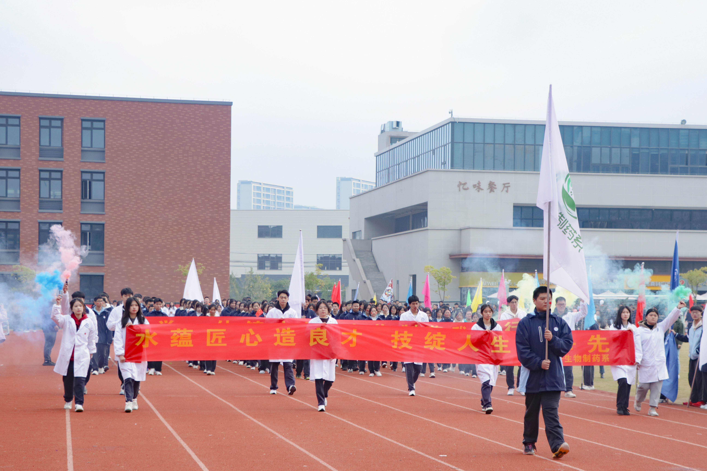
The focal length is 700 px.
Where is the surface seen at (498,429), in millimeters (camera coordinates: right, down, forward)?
(2038, 2734, 9922)

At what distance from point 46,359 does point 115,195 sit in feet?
83.8

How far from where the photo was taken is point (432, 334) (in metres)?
12.8

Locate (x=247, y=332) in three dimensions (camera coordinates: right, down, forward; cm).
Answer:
(-190, 174, 1262)

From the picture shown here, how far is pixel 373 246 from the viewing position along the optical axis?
6144cm

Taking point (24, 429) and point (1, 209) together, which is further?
point (1, 209)

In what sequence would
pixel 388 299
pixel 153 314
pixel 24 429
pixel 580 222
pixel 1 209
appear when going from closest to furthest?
pixel 24 429 → pixel 153 314 → pixel 388 299 → pixel 1 209 → pixel 580 222

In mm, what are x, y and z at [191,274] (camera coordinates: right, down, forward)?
(-5676, 1354, 24609)

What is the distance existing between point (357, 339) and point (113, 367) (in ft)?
29.7

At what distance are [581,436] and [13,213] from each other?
4063 centimetres

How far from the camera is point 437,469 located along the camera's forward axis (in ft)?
24.1

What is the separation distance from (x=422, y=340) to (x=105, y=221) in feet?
113

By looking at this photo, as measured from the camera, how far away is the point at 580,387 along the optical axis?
16.0 meters

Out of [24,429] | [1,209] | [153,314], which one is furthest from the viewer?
[1,209]

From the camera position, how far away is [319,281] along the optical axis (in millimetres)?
63062

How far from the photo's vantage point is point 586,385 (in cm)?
1589

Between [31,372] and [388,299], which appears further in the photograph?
[388,299]

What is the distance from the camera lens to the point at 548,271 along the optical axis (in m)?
8.25

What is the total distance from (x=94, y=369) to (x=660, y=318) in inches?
836

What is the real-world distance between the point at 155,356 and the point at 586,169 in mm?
46744

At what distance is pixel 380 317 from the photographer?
62.8 feet

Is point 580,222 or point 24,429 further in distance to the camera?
point 580,222

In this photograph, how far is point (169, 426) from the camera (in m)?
9.62
